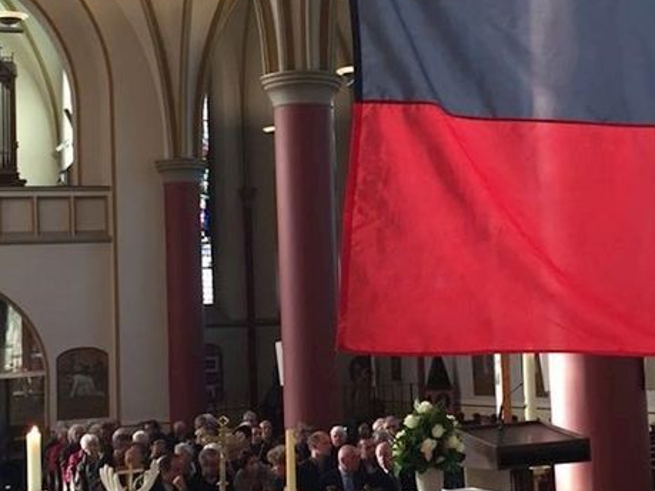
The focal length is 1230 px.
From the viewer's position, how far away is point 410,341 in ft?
10.6

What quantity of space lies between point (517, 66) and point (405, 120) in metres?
0.45

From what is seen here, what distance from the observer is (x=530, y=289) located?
351 centimetres

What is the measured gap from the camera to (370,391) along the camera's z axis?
2610 cm

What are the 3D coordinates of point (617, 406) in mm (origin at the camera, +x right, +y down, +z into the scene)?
(2302, 1280, 9613)

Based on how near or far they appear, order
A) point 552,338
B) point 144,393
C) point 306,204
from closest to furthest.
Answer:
point 552,338
point 306,204
point 144,393

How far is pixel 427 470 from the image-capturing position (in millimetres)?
6019

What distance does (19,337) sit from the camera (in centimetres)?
2134

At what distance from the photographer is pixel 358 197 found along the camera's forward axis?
3.29 m

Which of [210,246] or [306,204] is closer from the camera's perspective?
[306,204]

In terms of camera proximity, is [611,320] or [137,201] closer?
[611,320]

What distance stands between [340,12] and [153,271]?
7.97 meters

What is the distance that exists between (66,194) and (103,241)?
0.98m

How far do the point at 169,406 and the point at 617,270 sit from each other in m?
17.8

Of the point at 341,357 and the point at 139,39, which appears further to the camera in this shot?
the point at 341,357

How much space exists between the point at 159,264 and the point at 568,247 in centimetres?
1787

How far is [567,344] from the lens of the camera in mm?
3511

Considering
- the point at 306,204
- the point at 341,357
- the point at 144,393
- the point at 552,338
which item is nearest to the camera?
the point at 552,338

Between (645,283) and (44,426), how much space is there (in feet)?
60.2

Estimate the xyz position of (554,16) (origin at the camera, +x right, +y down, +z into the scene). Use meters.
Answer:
(0.69, -0.69, 3.68)

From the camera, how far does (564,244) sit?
142 inches

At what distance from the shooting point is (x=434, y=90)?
3463 millimetres

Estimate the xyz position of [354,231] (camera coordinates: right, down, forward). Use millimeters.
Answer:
(73, -36, 3252)
